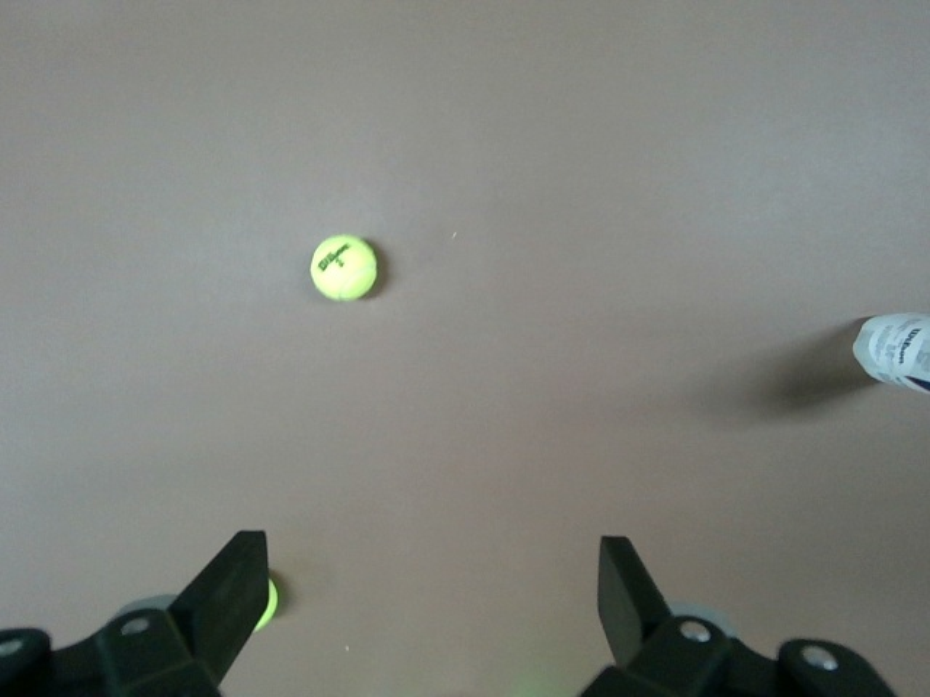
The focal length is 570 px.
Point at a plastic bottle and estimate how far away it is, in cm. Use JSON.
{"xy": [892, 341], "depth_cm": 53.7}
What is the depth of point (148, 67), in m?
0.634
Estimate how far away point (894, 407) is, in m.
0.614
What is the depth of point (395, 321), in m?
0.650
